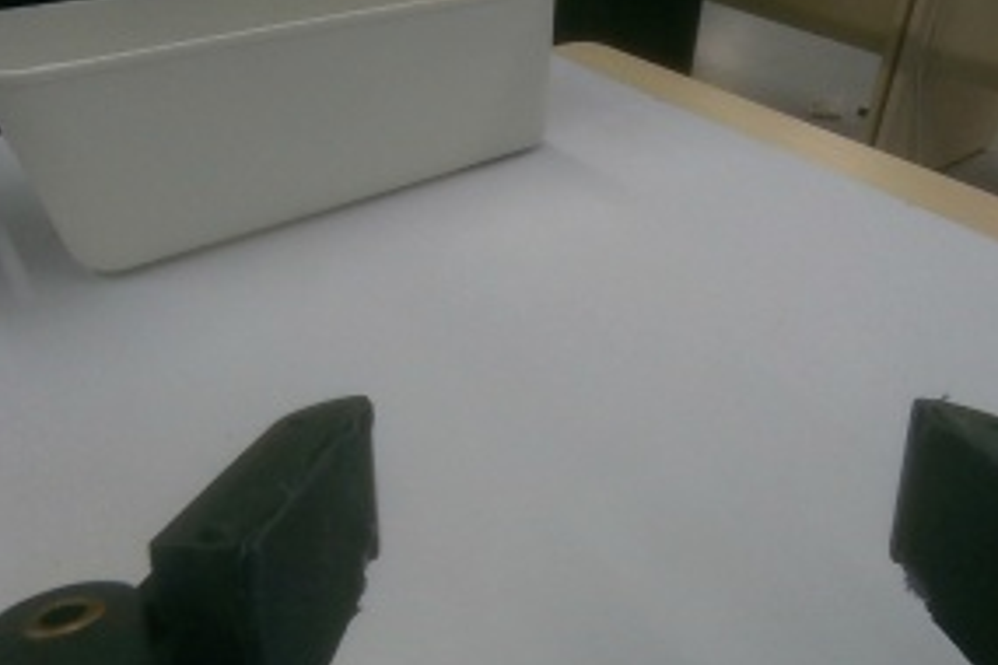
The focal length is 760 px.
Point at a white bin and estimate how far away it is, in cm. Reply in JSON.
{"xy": [215, 106], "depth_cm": 33.0}
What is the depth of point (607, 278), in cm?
35.5
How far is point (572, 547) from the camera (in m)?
0.24
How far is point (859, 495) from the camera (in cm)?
25.4
